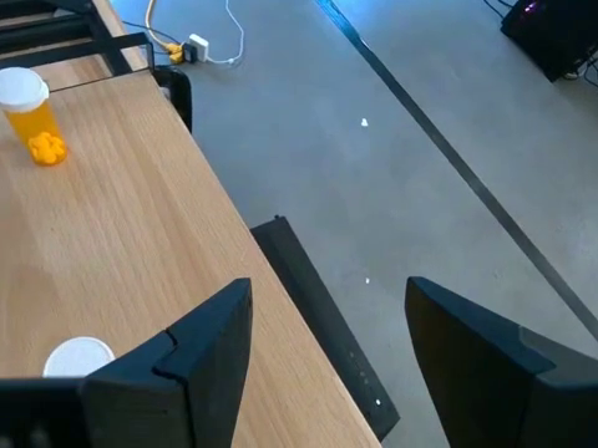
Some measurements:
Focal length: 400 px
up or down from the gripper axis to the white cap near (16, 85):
up
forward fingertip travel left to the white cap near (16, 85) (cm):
12.7
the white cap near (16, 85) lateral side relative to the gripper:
left
